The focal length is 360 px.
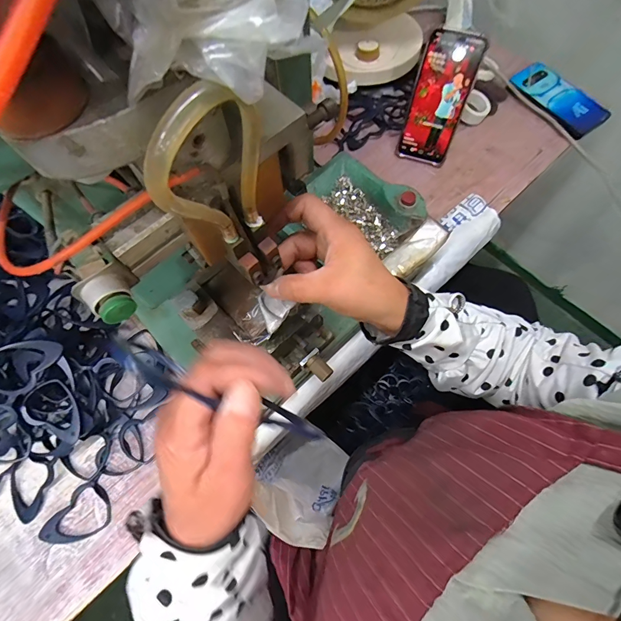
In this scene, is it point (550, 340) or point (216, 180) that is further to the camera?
point (550, 340)

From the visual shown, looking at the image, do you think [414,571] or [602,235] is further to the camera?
[602,235]

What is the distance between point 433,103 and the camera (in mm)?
526

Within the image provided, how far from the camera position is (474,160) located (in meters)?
0.588

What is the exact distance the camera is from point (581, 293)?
1.168 metres

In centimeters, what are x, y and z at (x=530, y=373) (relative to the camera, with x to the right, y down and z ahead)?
(19.6, 5.6, 31.8)

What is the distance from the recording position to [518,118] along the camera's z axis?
61.0 cm

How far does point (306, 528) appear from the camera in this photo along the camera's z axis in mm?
406

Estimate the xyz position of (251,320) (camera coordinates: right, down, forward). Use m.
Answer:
(-0.050, 0.009, 0.303)

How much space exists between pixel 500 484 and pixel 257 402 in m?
0.179

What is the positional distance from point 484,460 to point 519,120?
1.975 feet

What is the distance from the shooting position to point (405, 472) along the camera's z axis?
0.970 feet

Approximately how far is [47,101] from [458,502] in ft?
1.002

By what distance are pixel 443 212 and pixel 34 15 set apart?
0.541 metres

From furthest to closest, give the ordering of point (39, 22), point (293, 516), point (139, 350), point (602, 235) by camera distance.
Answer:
point (602, 235) > point (139, 350) > point (293, 516) > point (39, 22)

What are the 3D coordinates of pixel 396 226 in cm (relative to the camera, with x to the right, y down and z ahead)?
(11.4, -11.1, 47.1)

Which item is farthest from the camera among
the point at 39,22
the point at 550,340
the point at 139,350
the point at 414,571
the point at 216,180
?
the point at 139,350

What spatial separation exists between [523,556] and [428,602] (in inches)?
2.32

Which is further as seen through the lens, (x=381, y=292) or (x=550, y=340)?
(x=550, y=340)

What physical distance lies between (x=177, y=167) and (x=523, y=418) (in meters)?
0.294

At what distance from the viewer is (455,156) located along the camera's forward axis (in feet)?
1.927

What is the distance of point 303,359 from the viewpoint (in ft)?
1.299

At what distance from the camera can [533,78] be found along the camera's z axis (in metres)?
0.618
